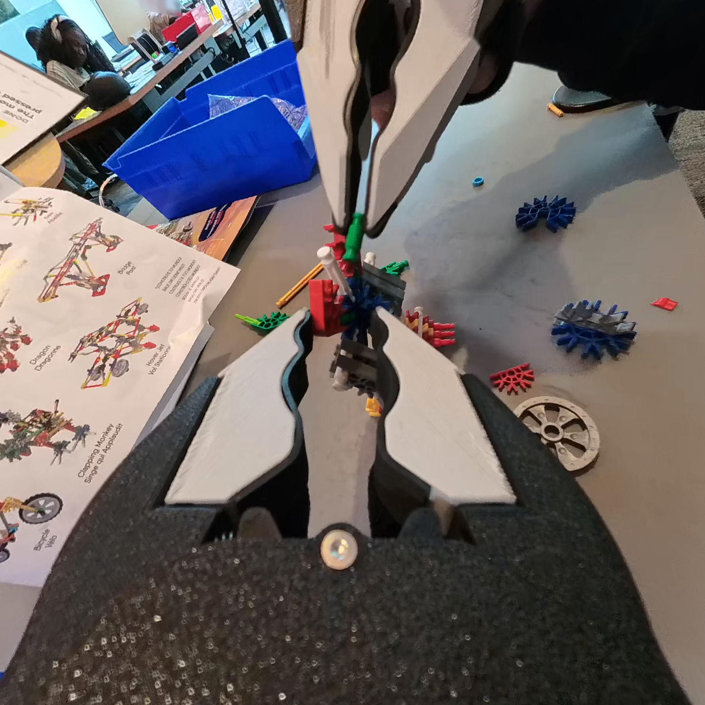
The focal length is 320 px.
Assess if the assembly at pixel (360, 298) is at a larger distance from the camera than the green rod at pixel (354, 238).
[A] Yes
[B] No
A

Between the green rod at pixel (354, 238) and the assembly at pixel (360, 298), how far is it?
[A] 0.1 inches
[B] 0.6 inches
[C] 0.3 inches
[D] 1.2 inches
D

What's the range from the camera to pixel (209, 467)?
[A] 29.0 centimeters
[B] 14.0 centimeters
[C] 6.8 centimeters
C

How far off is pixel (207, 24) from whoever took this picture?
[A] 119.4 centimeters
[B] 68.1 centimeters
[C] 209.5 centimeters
C

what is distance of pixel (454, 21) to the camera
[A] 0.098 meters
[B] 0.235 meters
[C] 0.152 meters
A

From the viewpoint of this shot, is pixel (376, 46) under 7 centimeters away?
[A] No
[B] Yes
A

